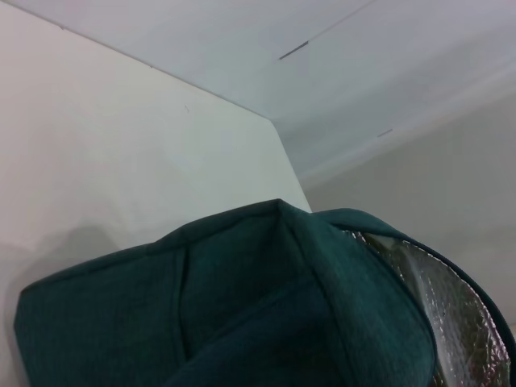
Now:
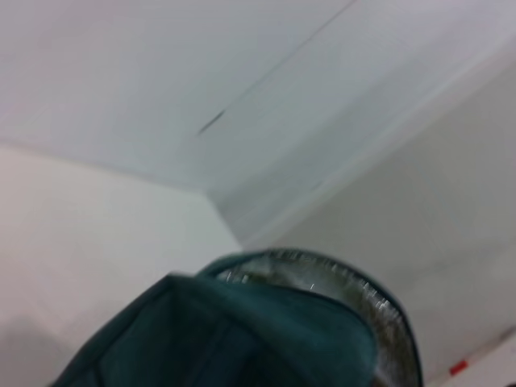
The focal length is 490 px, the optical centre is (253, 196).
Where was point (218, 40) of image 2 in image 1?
out of view
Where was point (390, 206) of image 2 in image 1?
[458, 167]
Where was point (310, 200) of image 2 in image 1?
[375, 145]
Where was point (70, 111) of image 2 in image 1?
[158, 14]
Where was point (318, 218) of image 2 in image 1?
[378, 165]
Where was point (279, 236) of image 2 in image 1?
[334, 176]
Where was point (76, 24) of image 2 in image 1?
out of view
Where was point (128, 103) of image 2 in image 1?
[217, 14]
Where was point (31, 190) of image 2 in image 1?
[108, 90]
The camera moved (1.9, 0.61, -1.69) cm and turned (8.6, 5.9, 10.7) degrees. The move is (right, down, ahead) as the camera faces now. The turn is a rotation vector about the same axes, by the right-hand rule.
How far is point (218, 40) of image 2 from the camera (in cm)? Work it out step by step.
Same point in image 1: out of view, so can't triangulate
Depth ~ 52.3 cm
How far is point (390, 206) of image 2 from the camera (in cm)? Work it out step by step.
Same point in image 1: (458, 167)
Lens distortion: small
Corrected for the turn = (458, 167) rotated by (-8.6, -5.9, -10.7) degrees = (399, 208)
Parallax in x = 399 - 390 = 9 px, too small to triangulate
Depth ~ 157.1 cm
